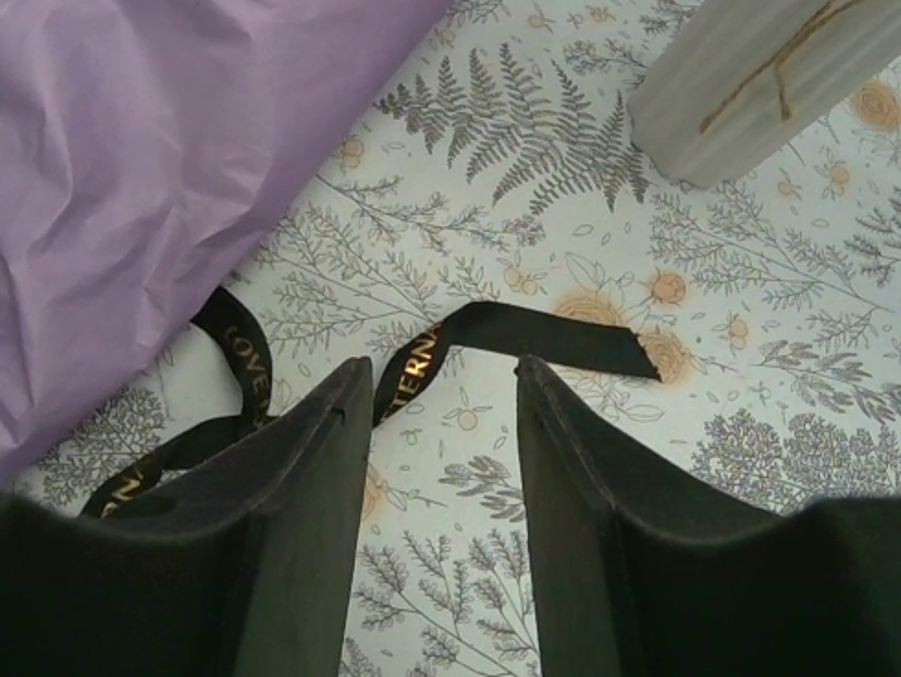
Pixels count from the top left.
Which side, left or right, should the arm veer to avoid clipping the purple paper at <148, 39>?
right
If a crop mistakenly cut the part of the purple paper at <148, 39> out of the photo, which half was kept, right or left?
right
